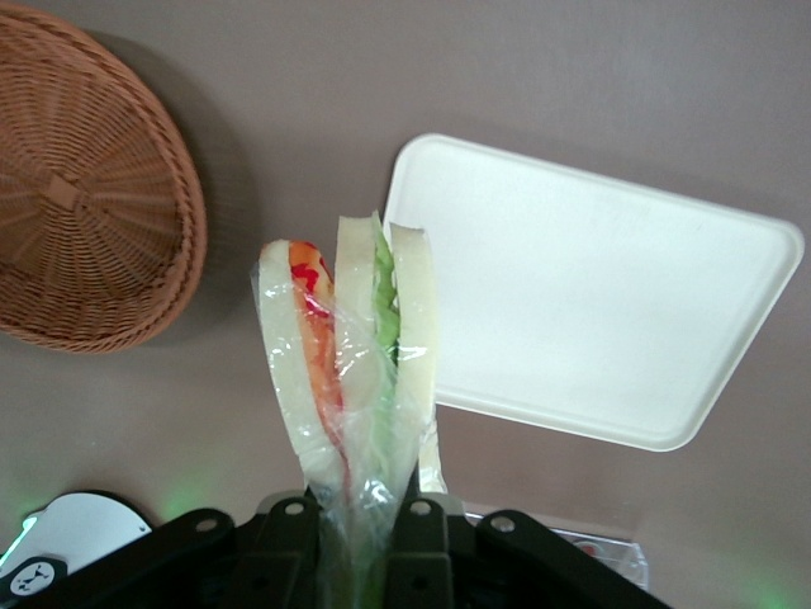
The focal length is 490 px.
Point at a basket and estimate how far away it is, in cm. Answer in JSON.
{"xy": [90, 216], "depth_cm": 45.6}
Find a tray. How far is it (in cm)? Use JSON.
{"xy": [589, 307], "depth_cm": 48.4}
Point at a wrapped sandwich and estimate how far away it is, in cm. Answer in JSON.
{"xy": [352, 368], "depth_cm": 13.6}
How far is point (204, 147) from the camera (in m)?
0.441
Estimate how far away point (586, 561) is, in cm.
9.7
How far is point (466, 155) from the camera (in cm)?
43.0
